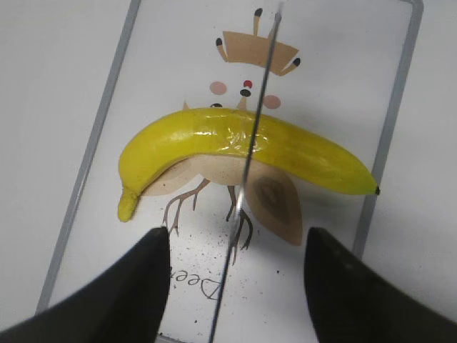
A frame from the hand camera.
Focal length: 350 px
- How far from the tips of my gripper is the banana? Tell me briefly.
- I'd put it at 5.3 inches.
